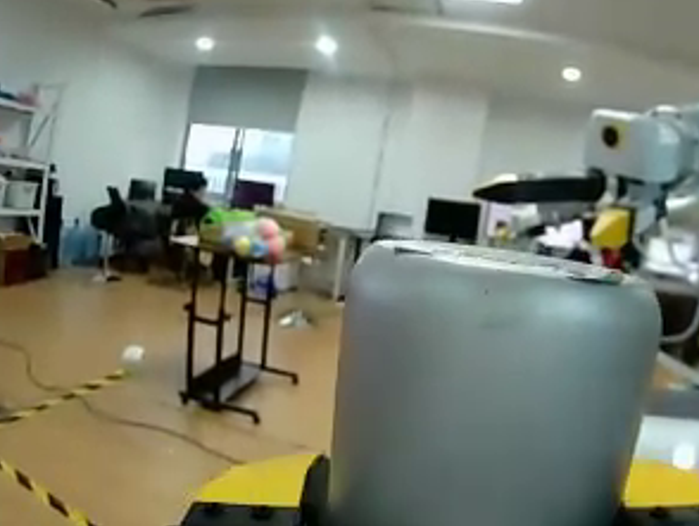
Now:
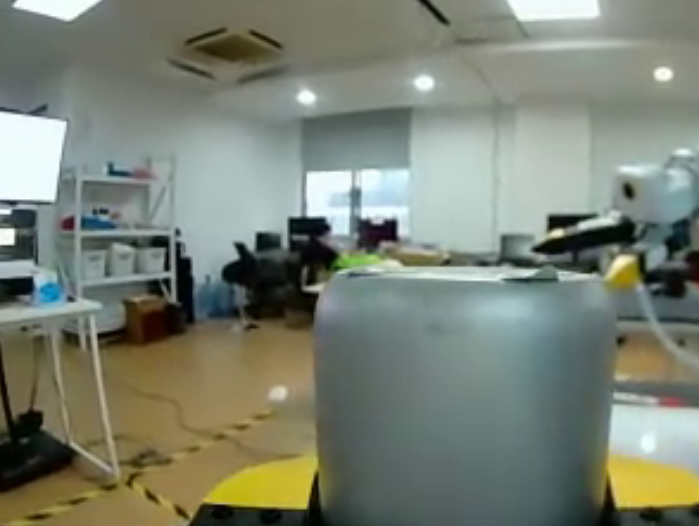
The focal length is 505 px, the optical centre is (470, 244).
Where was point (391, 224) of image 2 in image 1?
[268, 189]
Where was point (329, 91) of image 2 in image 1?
[229, 40]
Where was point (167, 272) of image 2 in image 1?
[36, 210]
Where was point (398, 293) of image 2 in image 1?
moved
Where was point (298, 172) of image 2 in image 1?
[182, 122]
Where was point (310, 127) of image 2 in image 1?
[202, 75]
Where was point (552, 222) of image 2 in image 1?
[432, 206]
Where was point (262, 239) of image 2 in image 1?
[136, 186]
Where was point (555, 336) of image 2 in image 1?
moved
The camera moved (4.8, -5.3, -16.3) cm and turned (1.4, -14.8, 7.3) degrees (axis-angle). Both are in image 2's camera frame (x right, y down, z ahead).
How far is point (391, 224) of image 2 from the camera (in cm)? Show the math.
Same point in image 1: (268, 189)
Lens distortion: too large to triangulate
Estimated depth ≈ 530.3 cm
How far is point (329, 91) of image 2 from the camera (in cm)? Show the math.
Same point in image 1: (229, 40)
Lens distortion: too large to triangulate
Estimated depth ≈ 490.9 cm
